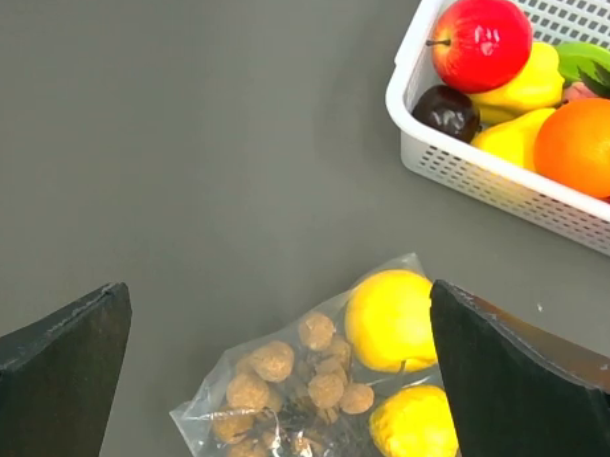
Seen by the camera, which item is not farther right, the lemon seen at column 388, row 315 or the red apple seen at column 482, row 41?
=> the lemon
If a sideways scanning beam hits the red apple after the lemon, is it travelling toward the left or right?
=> right
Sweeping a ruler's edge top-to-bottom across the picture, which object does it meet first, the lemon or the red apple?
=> the red apple
